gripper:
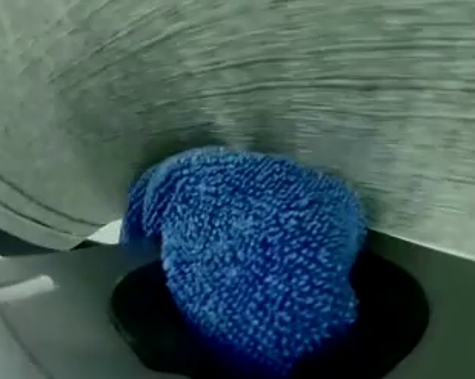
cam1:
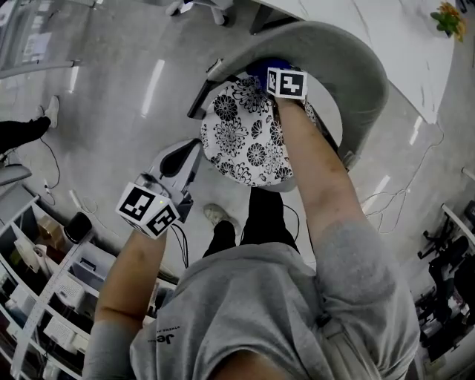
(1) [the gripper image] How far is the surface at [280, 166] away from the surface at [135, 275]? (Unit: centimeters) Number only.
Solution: 6.1
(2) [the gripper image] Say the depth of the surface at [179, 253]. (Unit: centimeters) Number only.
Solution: 8.3
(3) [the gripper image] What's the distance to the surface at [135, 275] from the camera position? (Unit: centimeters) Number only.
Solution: 8.0
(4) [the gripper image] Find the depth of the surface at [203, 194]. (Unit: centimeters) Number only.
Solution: 8.4
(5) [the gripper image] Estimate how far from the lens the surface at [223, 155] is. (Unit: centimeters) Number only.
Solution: 8.6
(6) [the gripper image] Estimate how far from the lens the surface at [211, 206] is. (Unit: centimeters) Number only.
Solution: 8.2
